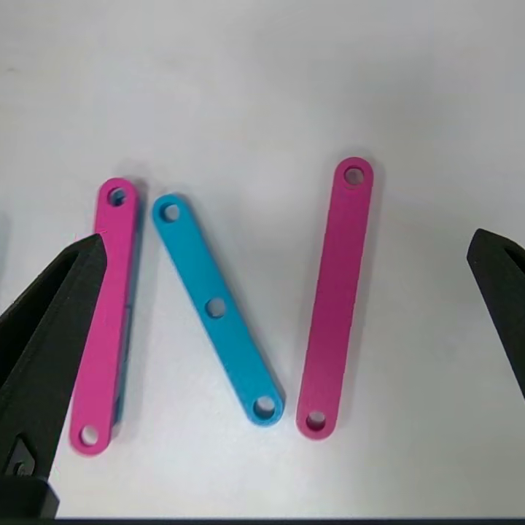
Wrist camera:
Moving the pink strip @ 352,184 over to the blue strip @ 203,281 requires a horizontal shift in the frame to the left.
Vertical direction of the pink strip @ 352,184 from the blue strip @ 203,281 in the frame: up
